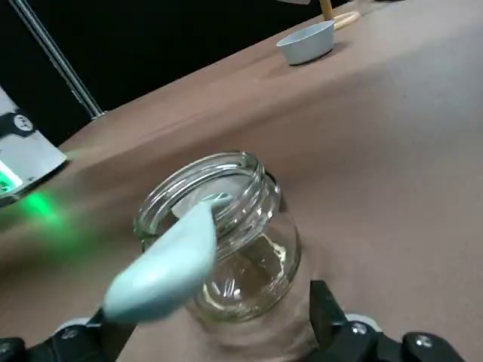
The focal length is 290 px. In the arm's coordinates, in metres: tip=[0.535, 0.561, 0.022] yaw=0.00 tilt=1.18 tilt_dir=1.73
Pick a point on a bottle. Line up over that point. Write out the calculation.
Bottle: at (219, 237)
Spot straight below the gripper: (231, 291)
Error right in the picture ~ 0.012 m (measured in the arm's xy plane; from this camera angle, the point appears left of the landing spot)
Error up in the picture ~ -0.005 m (measured in the arm's xy plane; from this camera angle, the point appears above the landing spot)
Picture right, in the arm's axes = (cos(yaw), sin(yaw)) = (cos(0.00), sin(0.00)) = (1.000, 0.000)
Picture up, in the arm's axes = (-sin(yaw), cos(yaw)) = (0.000, 1.000)
Move = error right * picture right + error up * picture up = 0.012 * (1.000, 0.000) + (-0.005) * (0.000, 1.000) = (0.012, -0.005) m
Target = tip + move = (0.535, 0.561) + (0.012, -0.005) = (0.547, 0.556) m
Length of the move = sqrt(0.012**2 + (-0.005)**2) = 0.013 m
Already lined up (within 0.02 m)? 0.013 < 0.02, so yes
